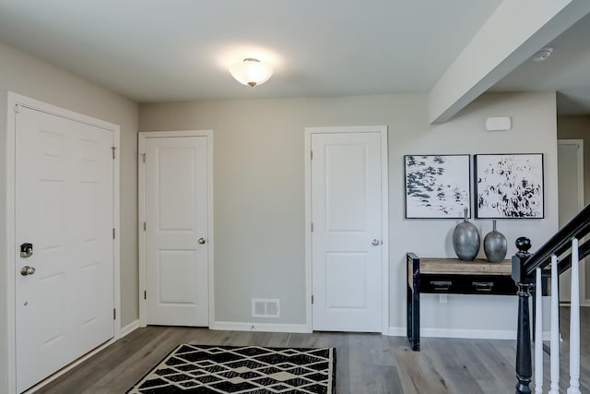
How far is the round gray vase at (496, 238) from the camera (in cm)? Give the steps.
Edges: (495, 219), (495, 263)
Real size ~ 37.9 cm
Size in the image = 263 - 219 = 44 px
Focal length ~ 370 px
Depth = focal length * real size / size in the image = 370 * 37.9 / 44 = 318.7 cm
